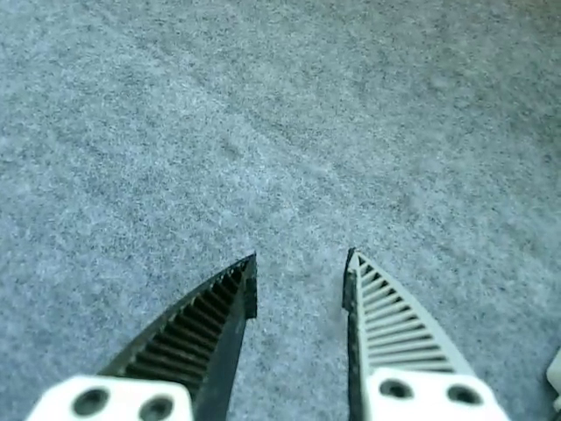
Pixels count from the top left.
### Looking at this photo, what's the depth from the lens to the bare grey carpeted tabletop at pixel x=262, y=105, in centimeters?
Depth: 20.9 cm.

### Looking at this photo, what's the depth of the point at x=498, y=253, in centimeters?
Depth: 19.6 cm.

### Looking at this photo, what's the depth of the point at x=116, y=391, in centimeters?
Depth: 7.2 cm.

